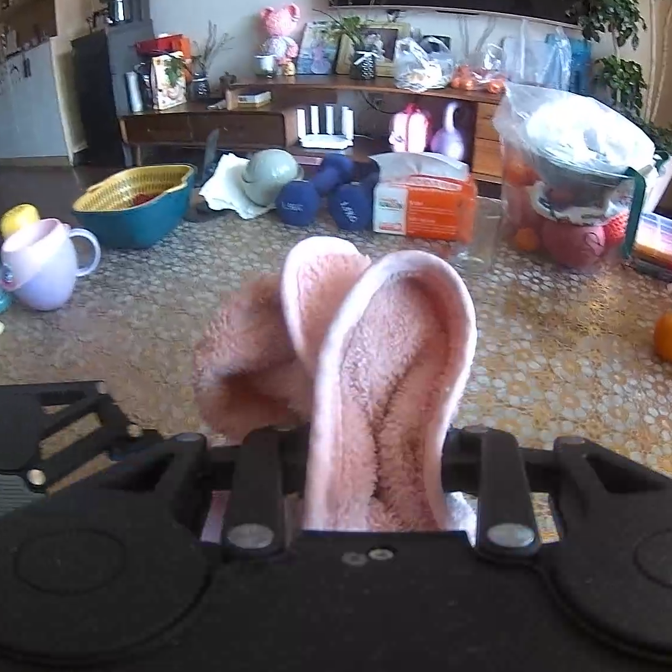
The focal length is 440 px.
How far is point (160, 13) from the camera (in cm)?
194.2
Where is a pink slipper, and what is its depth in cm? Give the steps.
Position in the image: (396, 352)
Endpoints: (314, 389), (462, 392)
Apparent span = √((462 − 314)² + (392 − 389)²) = 148 px
Physical span ≈ 3.5 cm
Distance from the camera = focal length × physical span ÷ apparent span = 440 × 3.5 ÷ 148 = 10.4 cm
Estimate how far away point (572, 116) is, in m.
0.433
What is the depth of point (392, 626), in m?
0.042
